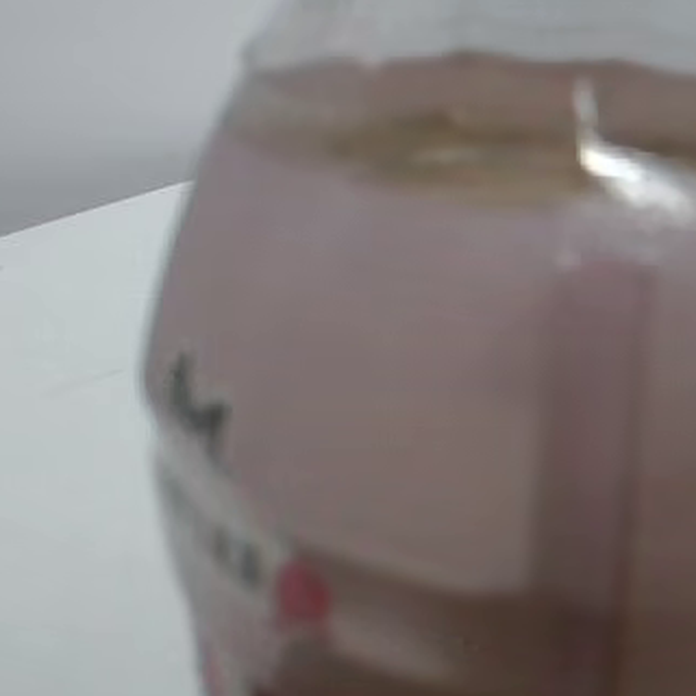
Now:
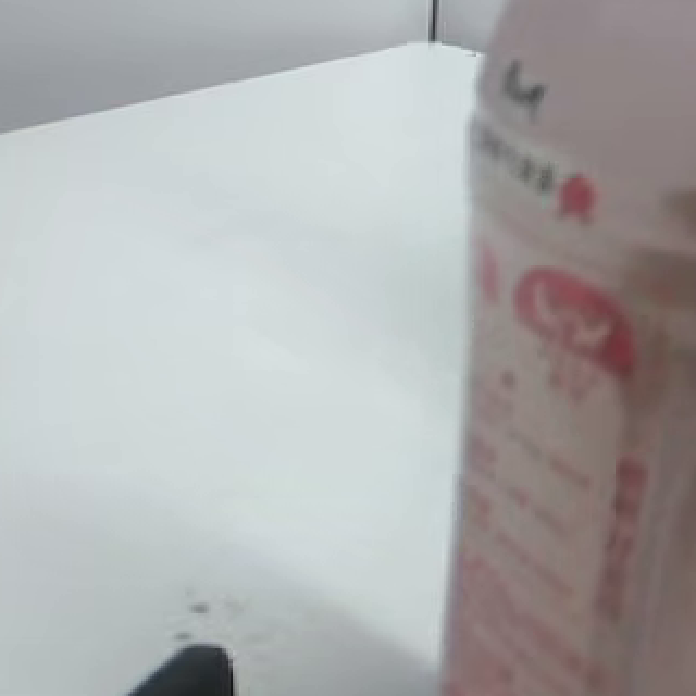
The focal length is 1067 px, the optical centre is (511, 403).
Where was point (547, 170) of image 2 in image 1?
[250, 550]
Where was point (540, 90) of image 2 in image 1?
[222, 413]
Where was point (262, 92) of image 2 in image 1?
[132, 216]
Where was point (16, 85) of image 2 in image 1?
out of view
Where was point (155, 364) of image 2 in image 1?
out of view
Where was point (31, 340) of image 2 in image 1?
out of view
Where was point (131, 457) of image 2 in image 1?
out of view
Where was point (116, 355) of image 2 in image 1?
out of view
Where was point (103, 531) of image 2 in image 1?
out of view
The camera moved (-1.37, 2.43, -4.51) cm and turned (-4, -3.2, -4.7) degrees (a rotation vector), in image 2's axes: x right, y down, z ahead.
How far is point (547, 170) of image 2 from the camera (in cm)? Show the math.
Same point in image 1: (250, 550)
Lens distortion: small
With the camera's turn undone = (250, 550) rotated by (4, 3.2, 4.7) degrees = (306, 454)
Disparity in y = 454 - 170 = 284 px
Pixels from centre = 454 - 403 = 51 px
Depth = (focal length × move down - pixels from centre × move ahead) / disparity = (1067 × 2.43 - 51 × (-4.51)) / 284 = (2592.81 - (-230.01)) / 284 = 2822.82 / 284 = 9.9 cm
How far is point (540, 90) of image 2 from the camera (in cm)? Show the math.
Same point in image 1: (222, 413)
Lens distortion: small
With the camera's turn undone = (222, 413) rotated by (4, 3.2, 4.7) degrees = (288, 318)
Disparity in x = 288 - 540 = -252 px
Pixels from centre = 288 - 511 = -223 px
Depth = (focal length × move right - pixels from centre × move ahead) / disparity = (1067 × (-1.37) - (-223) × (-4.51)) / (-252) = (-1461.79 - 1005.73) / (-252) = -2467.52 / (-252) = 9.8 cm
